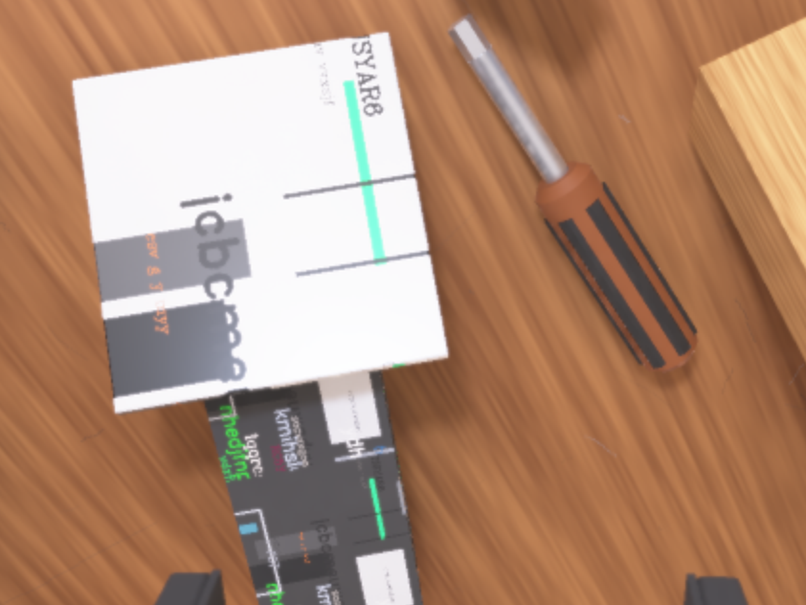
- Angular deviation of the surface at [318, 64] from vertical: 55 degrees
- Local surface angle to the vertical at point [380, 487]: 90 degrees
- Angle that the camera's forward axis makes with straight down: 21 degrees
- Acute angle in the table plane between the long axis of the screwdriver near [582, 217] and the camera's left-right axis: 55 degrees
